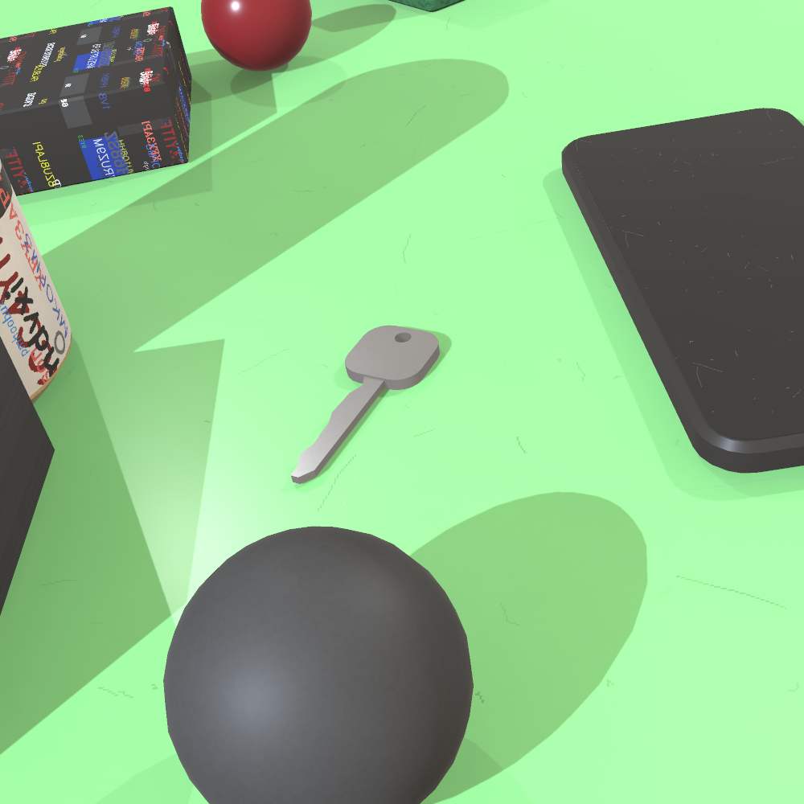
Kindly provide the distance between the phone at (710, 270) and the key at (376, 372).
8.1 cm
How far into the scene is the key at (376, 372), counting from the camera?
22.3 cm
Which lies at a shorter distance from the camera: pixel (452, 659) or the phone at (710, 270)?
pixel (452, 659)
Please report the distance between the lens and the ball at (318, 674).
11.8 cm
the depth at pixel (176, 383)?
23.5 cm
